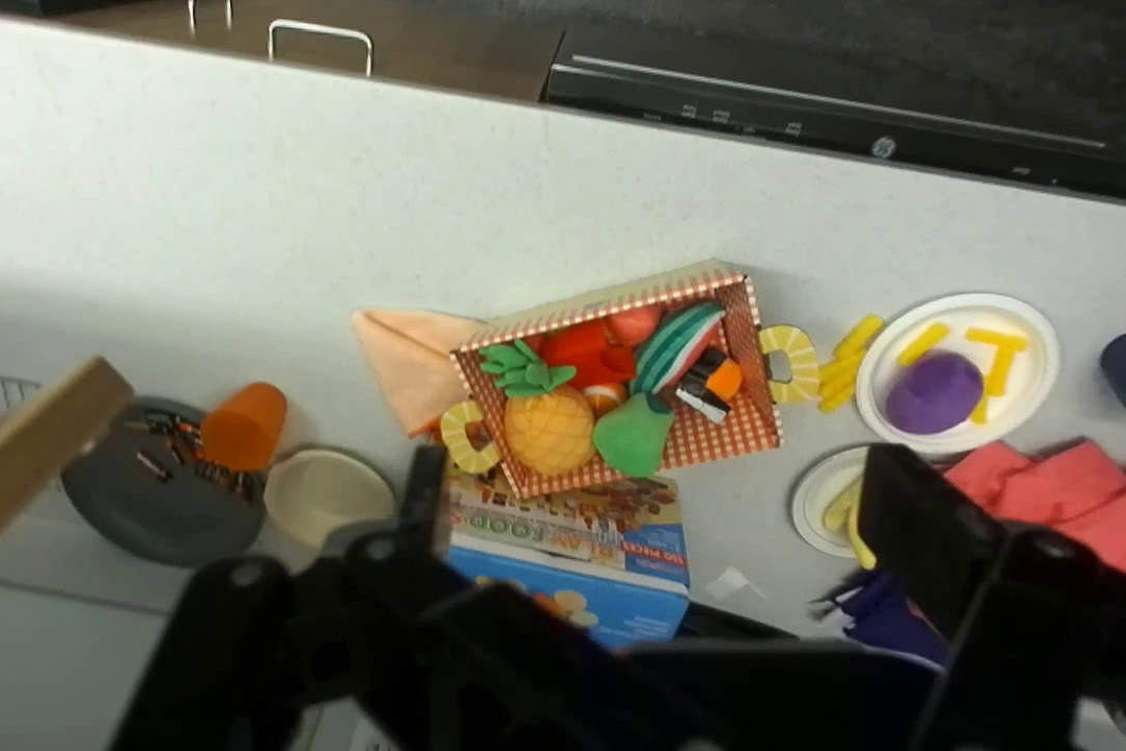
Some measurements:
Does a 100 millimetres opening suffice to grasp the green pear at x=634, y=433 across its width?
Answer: Yes.
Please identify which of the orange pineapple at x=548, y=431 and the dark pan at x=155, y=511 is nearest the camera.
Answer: the orange pineapple
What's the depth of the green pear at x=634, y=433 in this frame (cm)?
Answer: Somewhere near 70.5 centimetres.
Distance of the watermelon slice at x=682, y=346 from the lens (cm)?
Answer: The depth is 70.9 centimetres.
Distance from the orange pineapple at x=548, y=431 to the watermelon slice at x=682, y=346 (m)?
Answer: Approximately 0.147 metres.
